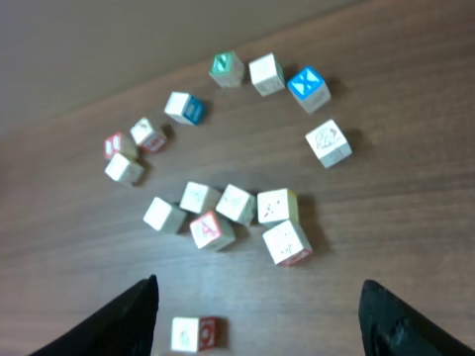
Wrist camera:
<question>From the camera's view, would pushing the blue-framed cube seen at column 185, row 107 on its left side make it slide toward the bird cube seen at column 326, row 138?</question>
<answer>Yes</answer>
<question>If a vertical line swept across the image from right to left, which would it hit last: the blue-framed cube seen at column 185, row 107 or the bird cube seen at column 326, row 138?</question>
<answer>The blue-framed cube</answer>
